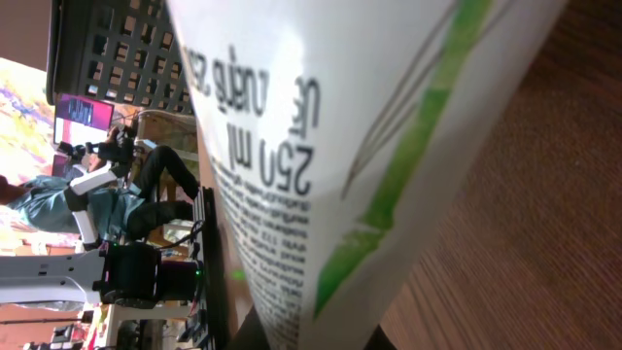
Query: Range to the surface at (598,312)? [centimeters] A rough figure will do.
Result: It's roughly 15 centimeters from the lens.
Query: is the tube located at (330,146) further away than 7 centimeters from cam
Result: no
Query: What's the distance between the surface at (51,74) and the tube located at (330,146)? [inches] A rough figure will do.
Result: My estimate is 19 inches.
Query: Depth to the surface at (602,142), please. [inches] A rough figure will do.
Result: Looks like 6 inches.
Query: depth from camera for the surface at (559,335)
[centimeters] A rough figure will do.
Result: It's roughly 16 centimeters from the lens.
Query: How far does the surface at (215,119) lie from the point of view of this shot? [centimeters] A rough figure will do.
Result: Somewhere near 5 centimeters.
